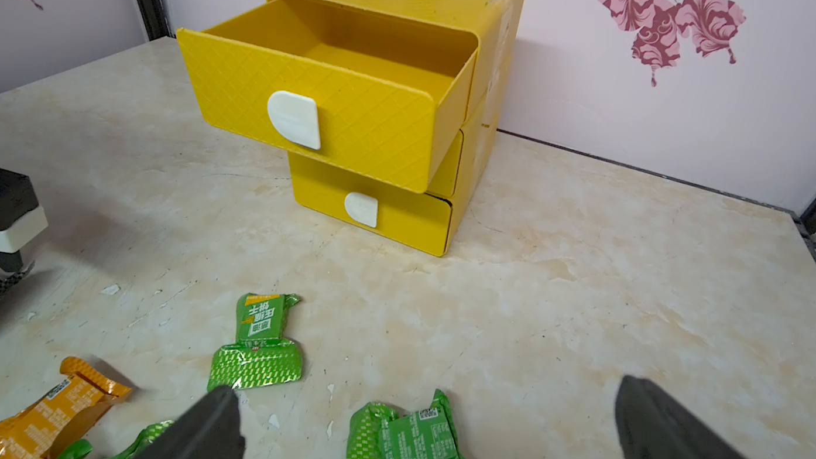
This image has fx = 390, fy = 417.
what is distance of the green packet near (x=396, y=447) to the camera
Answer in mm. No need to be exact. Just the number.
269

how far is the green packet near (x=396, y=447) off the gripper line vertically in the hand cam
Answer in mm. No need to be exact. Just the number. Count down as positive.
+185

So how far away from us is the drawer near (x=411, y=218) in this picture, in mm? No need to be exact. Just the number.
394

